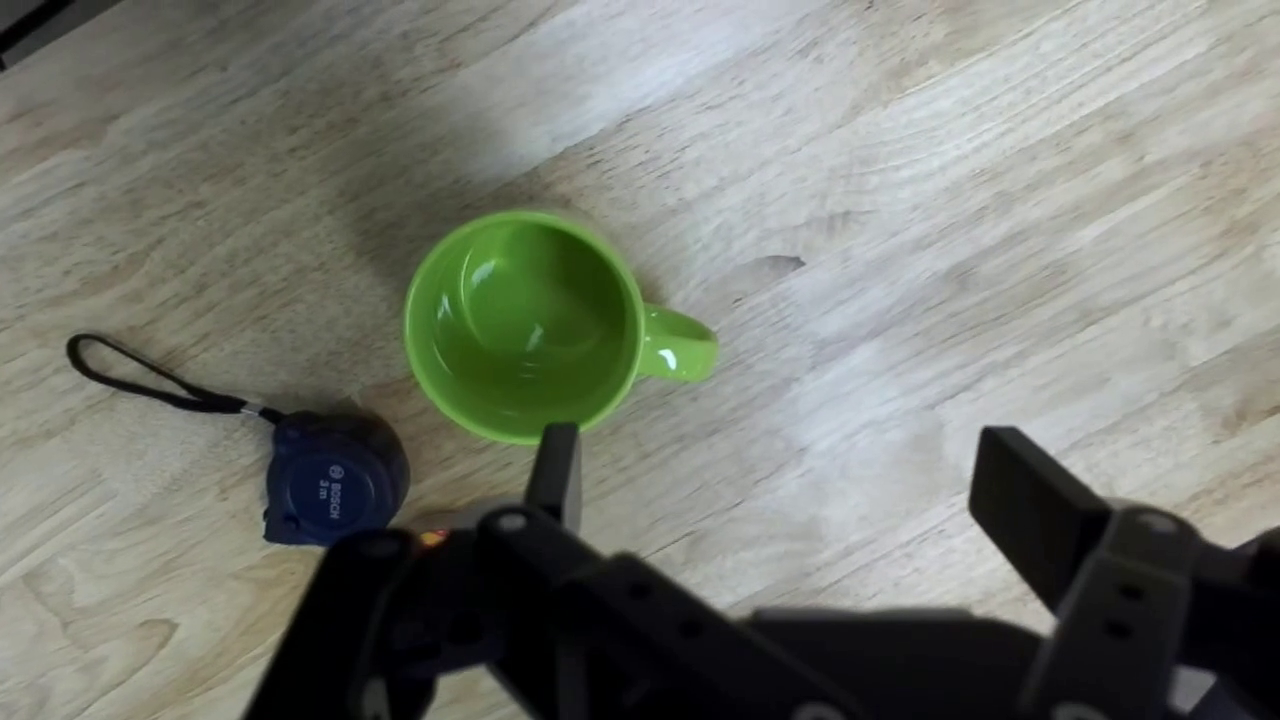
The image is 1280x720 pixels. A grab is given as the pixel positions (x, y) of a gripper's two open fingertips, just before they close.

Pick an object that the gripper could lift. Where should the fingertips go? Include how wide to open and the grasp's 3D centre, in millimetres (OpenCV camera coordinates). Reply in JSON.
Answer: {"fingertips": [[242, 433], [254, 375]], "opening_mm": 31, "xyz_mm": [-187, 19, 348]}

